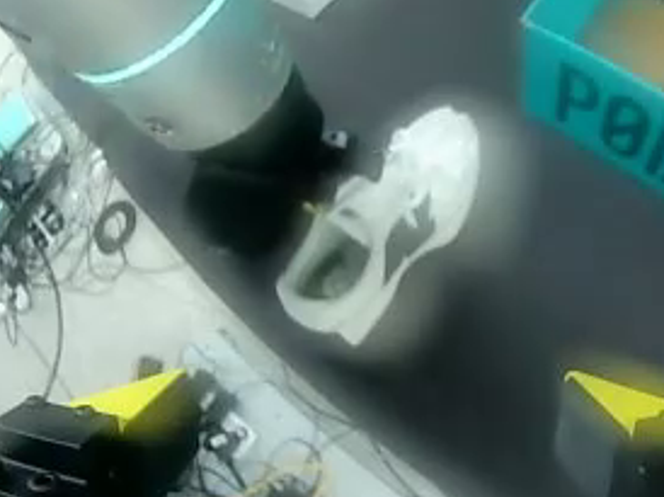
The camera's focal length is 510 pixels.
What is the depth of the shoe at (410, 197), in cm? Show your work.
Real size ≈ 27.3 cm
Opposite edges: (299, 321), (474, 127)
Size in the image = √((474 - 299)² + (321 - 127)²) = 261 px
Depth = focal length · real size / size in the image = 510 · 27.3 / 261 = 53.3 cm
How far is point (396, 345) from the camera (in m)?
0.526
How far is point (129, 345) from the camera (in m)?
1.454
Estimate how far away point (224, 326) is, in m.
1.403
